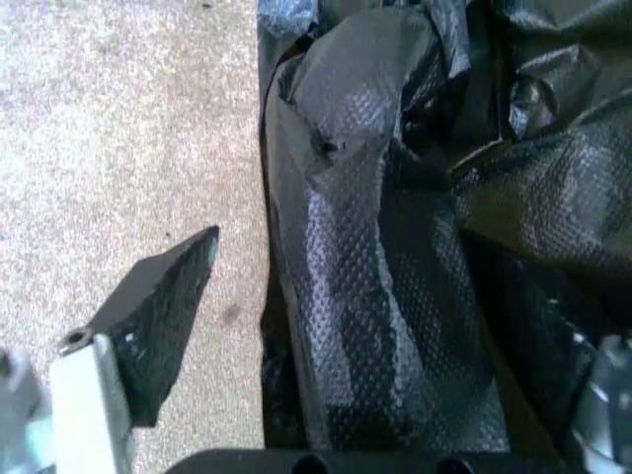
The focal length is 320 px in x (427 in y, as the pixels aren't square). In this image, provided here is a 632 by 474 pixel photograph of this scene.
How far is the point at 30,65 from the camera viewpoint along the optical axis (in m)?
0.354

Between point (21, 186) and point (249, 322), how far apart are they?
10.35 inches

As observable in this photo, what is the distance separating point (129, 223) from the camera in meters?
0.334

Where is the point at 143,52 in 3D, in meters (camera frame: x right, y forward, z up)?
(-0.199, 0.368, 0.161)

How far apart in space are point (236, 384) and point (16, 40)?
1.244 ft

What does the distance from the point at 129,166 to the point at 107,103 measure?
64 mm

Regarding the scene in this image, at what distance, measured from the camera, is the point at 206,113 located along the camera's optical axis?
362 millimetres

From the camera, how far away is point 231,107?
365mm

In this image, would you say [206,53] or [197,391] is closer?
[197,391]

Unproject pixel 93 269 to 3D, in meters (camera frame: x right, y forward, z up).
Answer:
(-0.226, 0.323, -0.024)

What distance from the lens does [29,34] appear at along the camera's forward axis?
360mm

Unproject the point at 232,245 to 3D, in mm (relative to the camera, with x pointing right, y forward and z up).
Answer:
(-87, 338, -6)

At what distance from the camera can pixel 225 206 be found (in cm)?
34.5

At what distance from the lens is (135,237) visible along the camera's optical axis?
332mm

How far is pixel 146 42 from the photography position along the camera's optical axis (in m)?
0.371

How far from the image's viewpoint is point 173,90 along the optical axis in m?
0.364

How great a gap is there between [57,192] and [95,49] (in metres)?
0.130

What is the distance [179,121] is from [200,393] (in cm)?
22.0

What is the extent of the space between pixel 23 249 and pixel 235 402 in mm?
245

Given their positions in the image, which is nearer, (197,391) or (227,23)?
(197,391)
